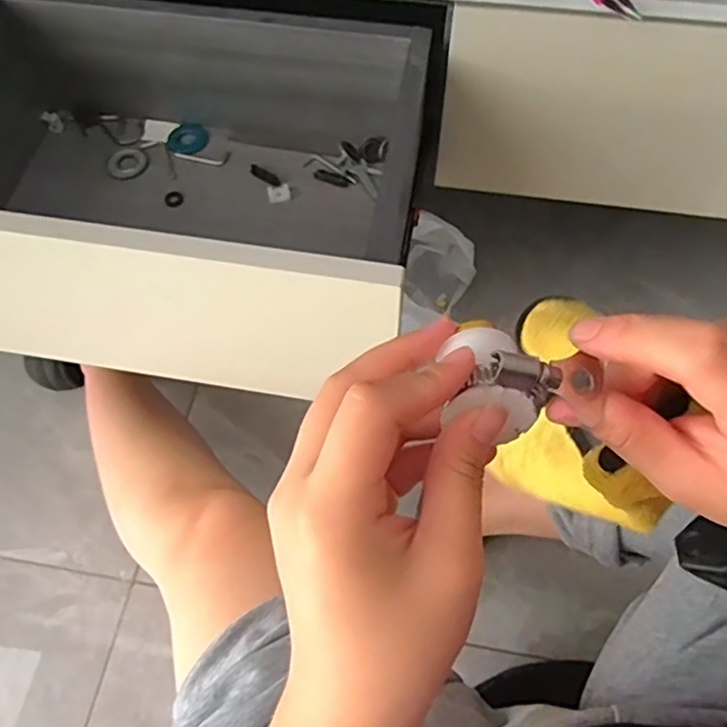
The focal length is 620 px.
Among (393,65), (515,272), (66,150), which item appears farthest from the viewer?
(515,272)

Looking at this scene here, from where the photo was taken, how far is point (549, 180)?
68.8cm

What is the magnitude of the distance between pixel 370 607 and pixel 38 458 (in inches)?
30.36

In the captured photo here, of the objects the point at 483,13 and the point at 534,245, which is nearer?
the point at 483,13

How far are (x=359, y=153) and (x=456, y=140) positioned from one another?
0.106 m

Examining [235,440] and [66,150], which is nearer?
[66,150]

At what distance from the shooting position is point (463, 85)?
0.600 metres

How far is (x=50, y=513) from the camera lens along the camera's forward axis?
2.555 feet

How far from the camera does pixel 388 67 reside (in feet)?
1.988

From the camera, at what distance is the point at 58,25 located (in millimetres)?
620

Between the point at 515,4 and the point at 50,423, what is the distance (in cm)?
74.5

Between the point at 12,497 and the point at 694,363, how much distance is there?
830 mm

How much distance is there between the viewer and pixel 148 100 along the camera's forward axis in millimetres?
696

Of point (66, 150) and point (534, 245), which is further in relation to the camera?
point (534, 245)

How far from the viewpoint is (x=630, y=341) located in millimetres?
187

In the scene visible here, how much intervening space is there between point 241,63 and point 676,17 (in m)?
0.402

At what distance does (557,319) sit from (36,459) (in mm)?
721

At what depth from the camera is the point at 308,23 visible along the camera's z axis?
585 mm

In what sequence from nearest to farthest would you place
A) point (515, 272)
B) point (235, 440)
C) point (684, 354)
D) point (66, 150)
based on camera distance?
point (684, 354) < point (66, 150) < point (235, 440) < point (515, 272)

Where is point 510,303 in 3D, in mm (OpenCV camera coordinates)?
(227, -92, 957)

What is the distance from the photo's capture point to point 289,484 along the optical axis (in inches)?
7.69

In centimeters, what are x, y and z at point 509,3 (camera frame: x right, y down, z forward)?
(12.3, -30.2, 52.0)

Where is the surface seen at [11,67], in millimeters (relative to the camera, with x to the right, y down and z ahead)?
(-377, -317, 664)
